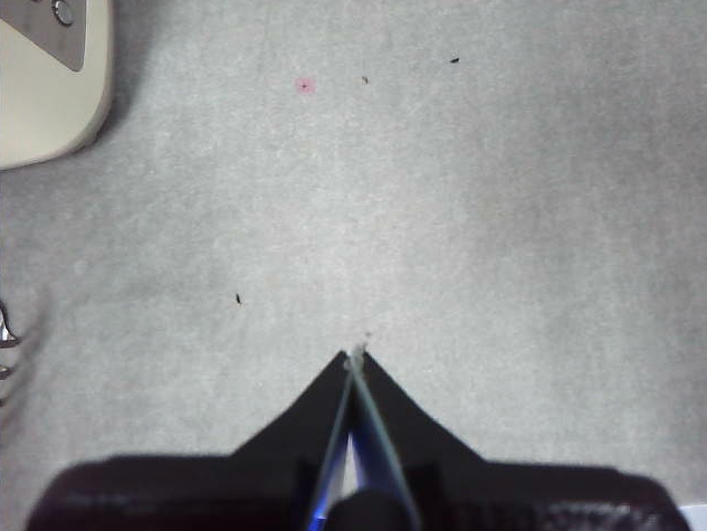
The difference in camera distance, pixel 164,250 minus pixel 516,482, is two hundred forty-two millimetres.
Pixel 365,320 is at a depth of two hundred seventy-three millimetres.
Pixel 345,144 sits two hundred eighty-nine millimetres from the camera.
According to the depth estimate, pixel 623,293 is two hundred fifty-four millimetres from the camera.
